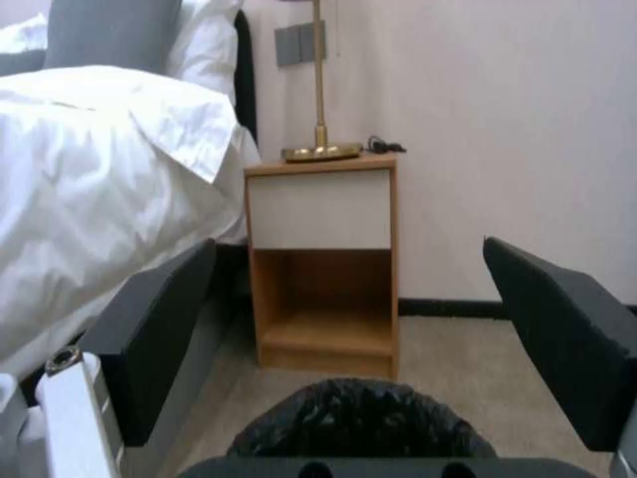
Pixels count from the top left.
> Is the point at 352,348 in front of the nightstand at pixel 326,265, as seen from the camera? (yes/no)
yes
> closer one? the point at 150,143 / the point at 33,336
point at 33,336
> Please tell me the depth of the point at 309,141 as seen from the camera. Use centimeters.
111.3
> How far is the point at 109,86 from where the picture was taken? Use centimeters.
60.4
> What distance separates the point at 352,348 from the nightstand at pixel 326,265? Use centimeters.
31.2
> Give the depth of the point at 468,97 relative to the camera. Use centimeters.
98.0
